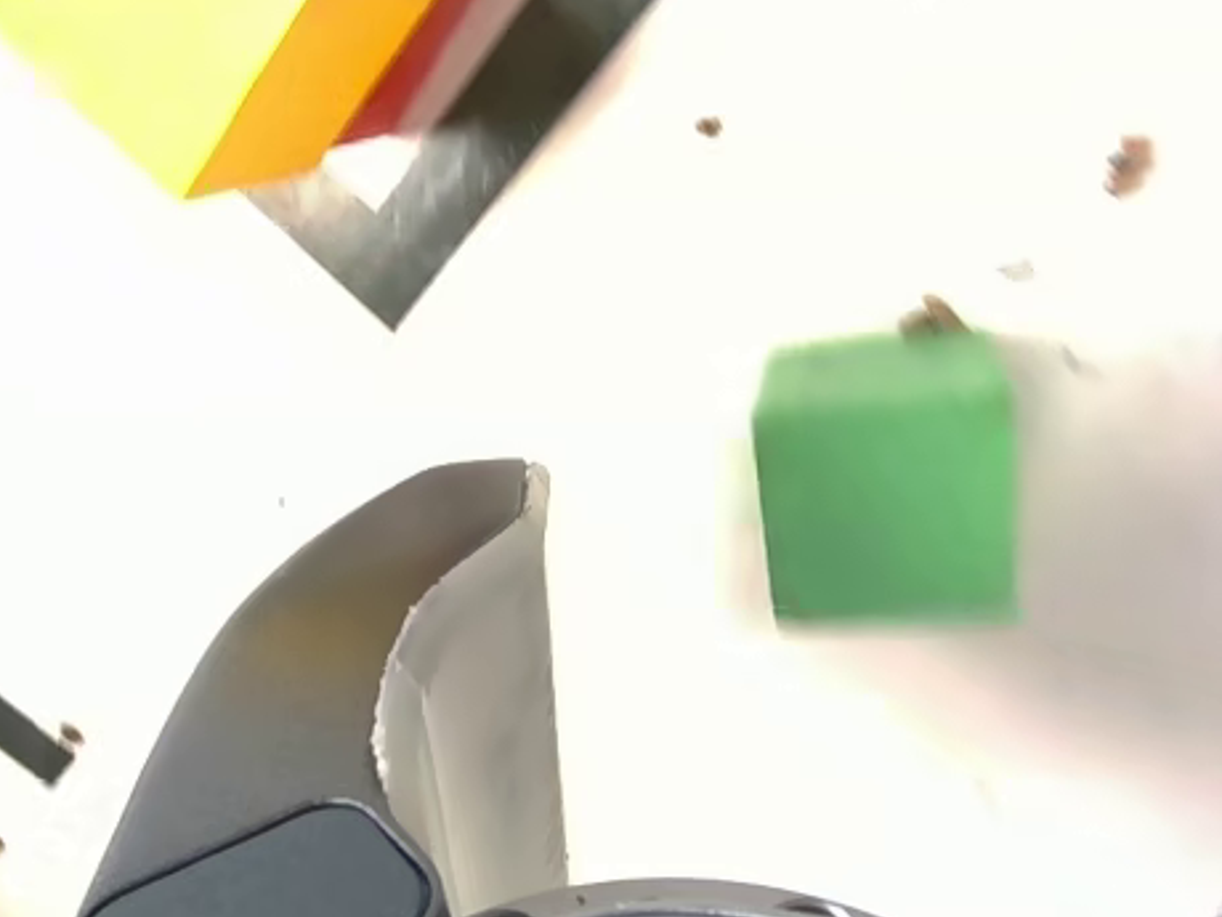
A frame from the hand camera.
1. What distance is the small matte yellow cube seen at (221, 49) from the camera at? A rough figure will do.
About 12 cm
2. What gripper opening do I need for the green cube seen at (883, 434)? A rough figure will do.
About 4 cm
3. Give me the depth of the green cube seen at (883, 434). A rough figure will do.
About 16 cm
